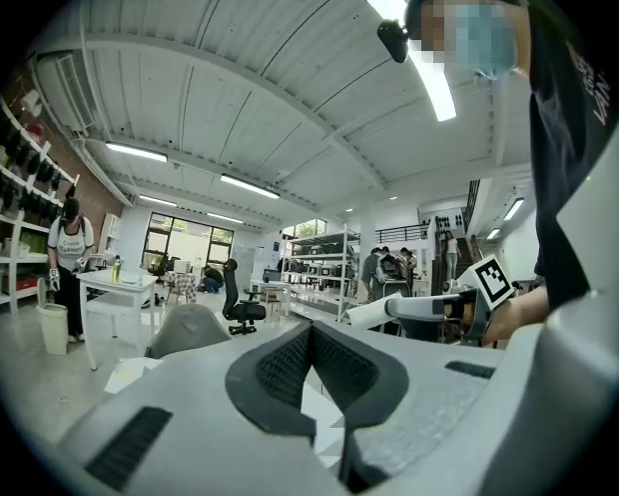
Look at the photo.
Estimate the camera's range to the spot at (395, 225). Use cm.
It's about 808.8 cm away.
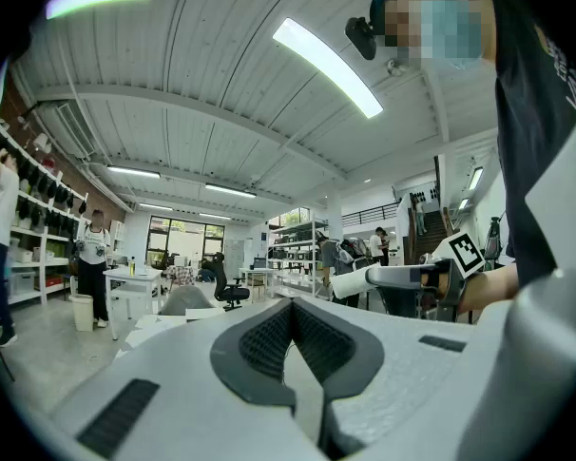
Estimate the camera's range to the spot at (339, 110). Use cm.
It's about 154.6 cm away.
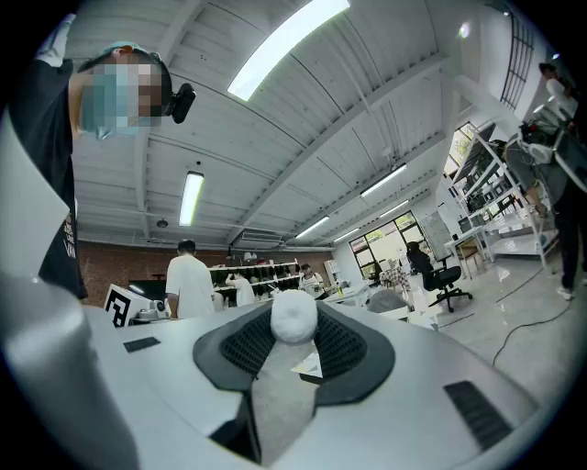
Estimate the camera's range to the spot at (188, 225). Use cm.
It's about 215.8 cm away.
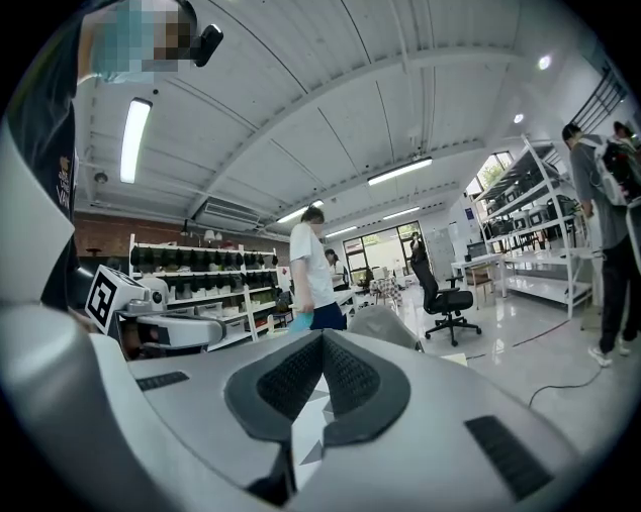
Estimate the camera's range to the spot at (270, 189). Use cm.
It's about 291.6 cm away.
